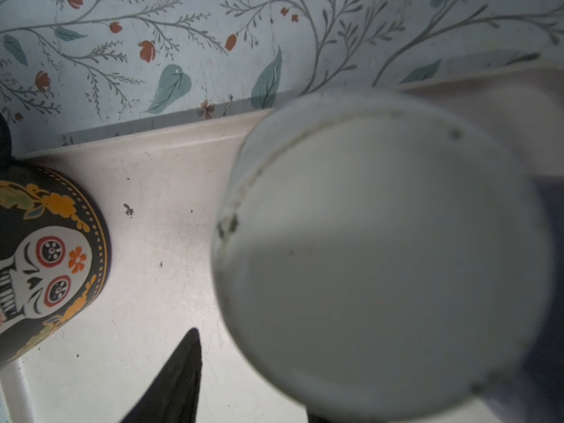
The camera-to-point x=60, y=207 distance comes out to 12.0 cm.
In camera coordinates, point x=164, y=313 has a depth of 15.8 cm.
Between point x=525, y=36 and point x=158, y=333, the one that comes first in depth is point x=525, y=36.
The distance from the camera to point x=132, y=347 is 16.3 cm.
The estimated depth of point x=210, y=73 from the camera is 13.5 cm.
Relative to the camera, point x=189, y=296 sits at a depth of 15.5 cm.
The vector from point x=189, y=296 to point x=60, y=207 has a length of 9.2 cm.
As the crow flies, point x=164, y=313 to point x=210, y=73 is 15.0 cm.
